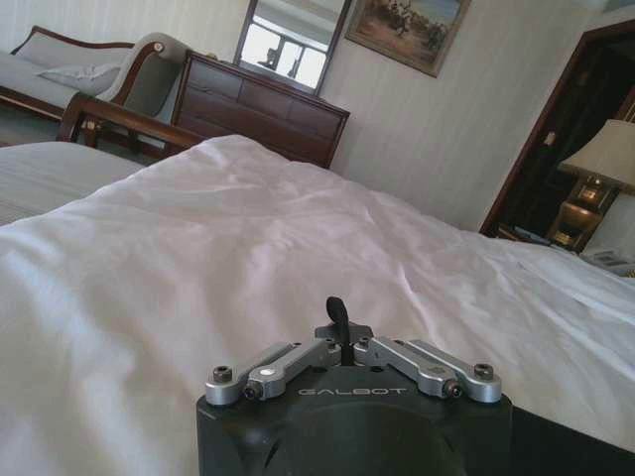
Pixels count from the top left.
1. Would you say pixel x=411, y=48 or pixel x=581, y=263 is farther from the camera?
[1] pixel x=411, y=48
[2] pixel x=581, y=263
1
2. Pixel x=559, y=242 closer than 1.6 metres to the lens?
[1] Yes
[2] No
2
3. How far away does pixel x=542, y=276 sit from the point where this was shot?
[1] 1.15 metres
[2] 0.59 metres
1
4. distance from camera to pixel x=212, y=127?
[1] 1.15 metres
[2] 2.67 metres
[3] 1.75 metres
2
